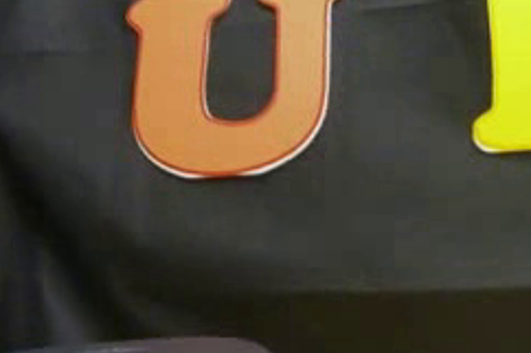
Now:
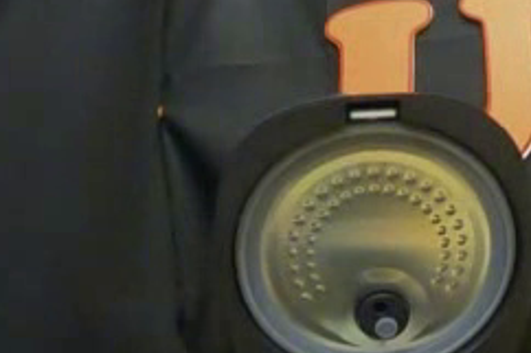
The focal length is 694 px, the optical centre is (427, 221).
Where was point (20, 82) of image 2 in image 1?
out of view
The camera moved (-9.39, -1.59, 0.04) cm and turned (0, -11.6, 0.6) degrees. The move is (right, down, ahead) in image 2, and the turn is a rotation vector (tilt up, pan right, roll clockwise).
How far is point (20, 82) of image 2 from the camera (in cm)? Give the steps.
Same point in image 1: out of view, so can't triangulate
Depth ≈ 82.5 cm
